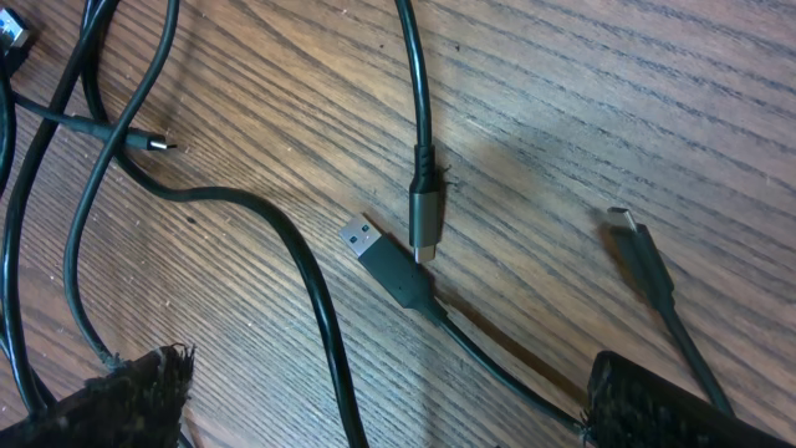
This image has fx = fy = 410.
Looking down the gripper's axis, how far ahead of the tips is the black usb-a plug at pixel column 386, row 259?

5.7 cm

